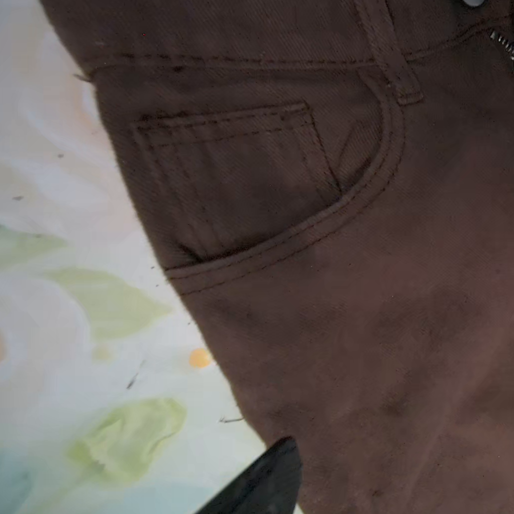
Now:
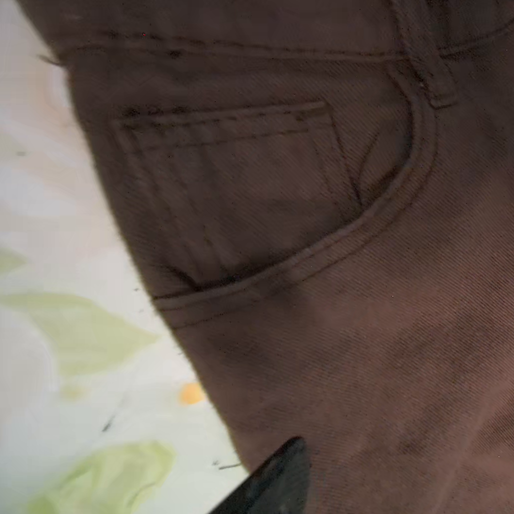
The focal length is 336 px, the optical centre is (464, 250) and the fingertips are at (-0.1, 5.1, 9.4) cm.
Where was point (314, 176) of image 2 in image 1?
[298, 166]
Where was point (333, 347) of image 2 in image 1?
[320, 316]
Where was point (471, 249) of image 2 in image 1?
[442, 230]
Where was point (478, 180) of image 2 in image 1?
[445, 168]
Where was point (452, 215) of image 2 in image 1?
[422, 199]
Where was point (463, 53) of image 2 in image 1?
[427, 58]
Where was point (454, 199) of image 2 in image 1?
[424, 185]
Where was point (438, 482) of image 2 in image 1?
[419, 442]
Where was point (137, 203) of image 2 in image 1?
[150, 190]
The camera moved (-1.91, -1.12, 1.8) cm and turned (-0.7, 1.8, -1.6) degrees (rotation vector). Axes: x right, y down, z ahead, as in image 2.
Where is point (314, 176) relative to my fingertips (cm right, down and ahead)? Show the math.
In image 1: (298, 166)
Lens distortion: small
With the camera's turn undone = (298, 166) rotated by (0.7, -1.8, 1.6) degrees = (287, 155)
Parallax in x = 287 - 314 = -27 px
Pixels from centre = 287 - 464 = -177 px
Depth = (focal length * move right - pixels from centre * move ahead) / parallax = (336 * (-1.91) - (-177) * 1.8) / (-27) = (-641.76 - (-318.6)) / (-27) = -323.16 / (-27) = 12.0 cm
Right of the camera: about -5.3 cm
Down from the camera: about -2.5 cm
Offset = (right, down, depth) - fingertips = (-5.3, -2.5, 12.0) - (-0.1, 5.1, 9.4) = (-5.2, -7.6, 2.6) cm
Between the fingers? no
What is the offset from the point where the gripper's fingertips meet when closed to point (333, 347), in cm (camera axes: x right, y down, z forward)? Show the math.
In image 1: (320, 316)
Lens distortion: small
With the camera's turn undone = (320, 316) rotated by (0.7, -1.8, 1.6) degrees = (306, 308)
Parallax in y = 308 - 347 = -39 px
Pixels from centre = 308 - 250 = 58 px
Depth = (focal length * move down - pixels from centre * move ahead) / parallax = (336 * (-1.12) - 58 * 1.8) / (-39) = (-376.32 - 104.4) / (-39) = -480.72 / (-39) = 12.3 cm
Right of the camera: about -4.8 cm
Down from the camera: about 3.3 cm
Offset = (right, down, depth) - fingertips = (-4.8, 3.3, 12.3) - (-0.1, 5.1, 9.4) = (-4.7, -1.8, 2.9) cm
Between the fingers? no
